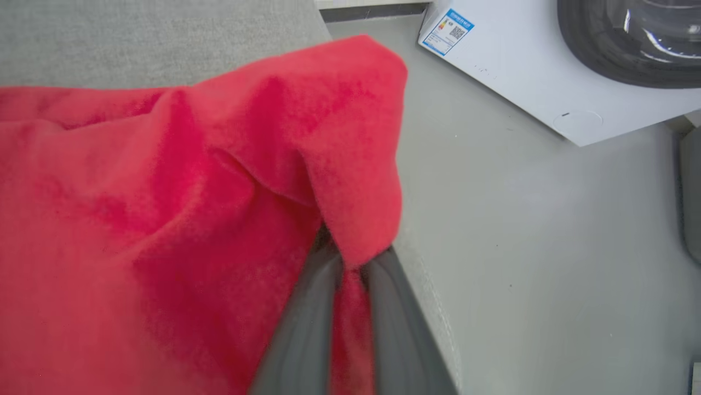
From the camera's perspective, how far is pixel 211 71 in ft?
0.509

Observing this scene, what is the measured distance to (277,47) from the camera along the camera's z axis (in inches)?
7.19

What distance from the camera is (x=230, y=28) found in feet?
0.557

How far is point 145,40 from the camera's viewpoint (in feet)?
0.476

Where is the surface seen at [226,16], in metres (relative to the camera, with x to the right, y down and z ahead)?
(-0.080, -0.116, 0.171)

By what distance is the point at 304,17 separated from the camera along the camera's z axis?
0.202 metres

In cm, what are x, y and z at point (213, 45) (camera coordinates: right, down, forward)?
(-8.3, -9.1, 16.1)

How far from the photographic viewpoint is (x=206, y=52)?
0.157 metres

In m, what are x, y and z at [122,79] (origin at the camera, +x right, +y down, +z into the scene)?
(-0.117, -0.060, 0.134)

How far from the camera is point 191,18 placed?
160mm

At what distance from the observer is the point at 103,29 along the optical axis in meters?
0.138

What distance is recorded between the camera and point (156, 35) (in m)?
0.149
